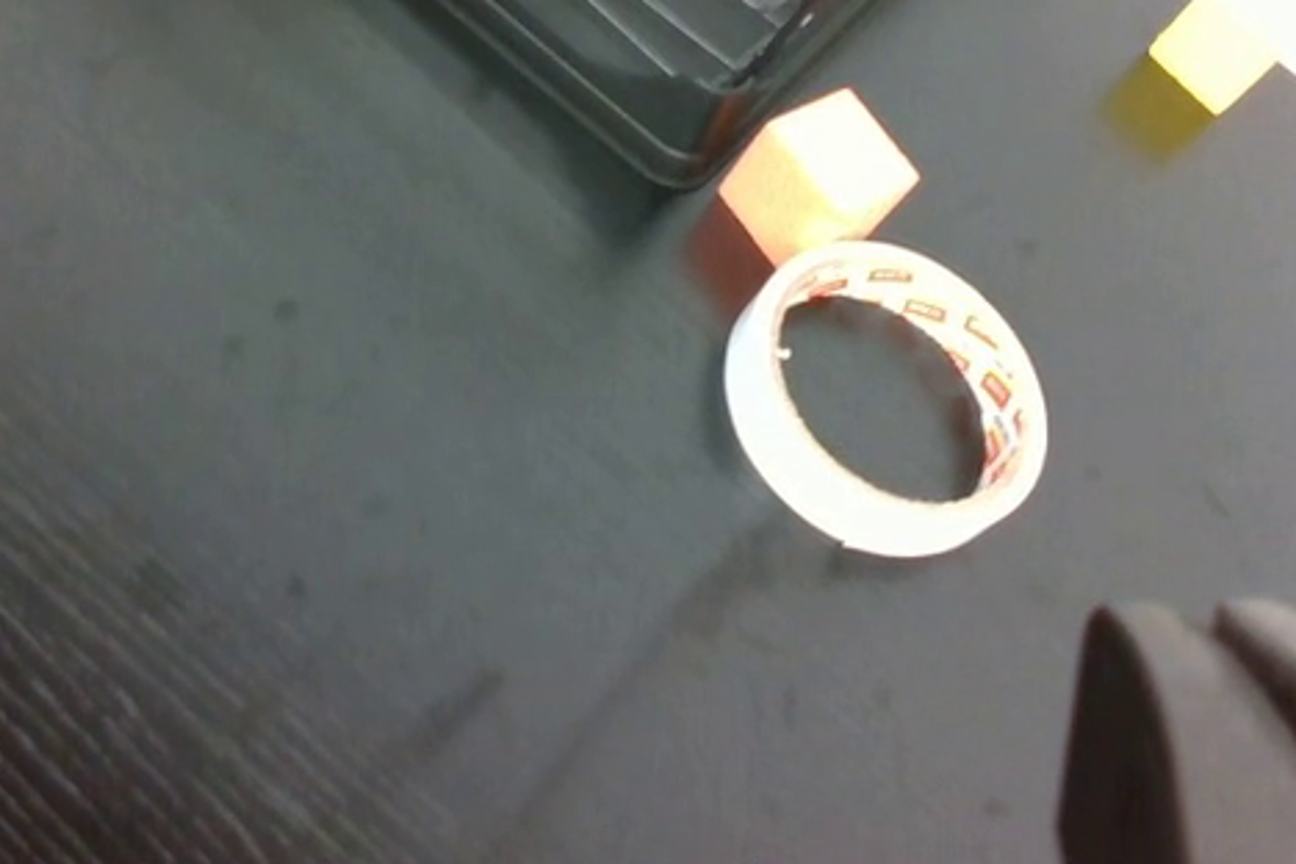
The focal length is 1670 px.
Operator: Is the width of the white tape roll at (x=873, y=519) over 20 cm? Yes or no?
Robot: no
Operator: Which lateral direction should the white tape roll be displaced in so that it is horizontally centred in the frame, the camera remaining stationary?
Robot: left
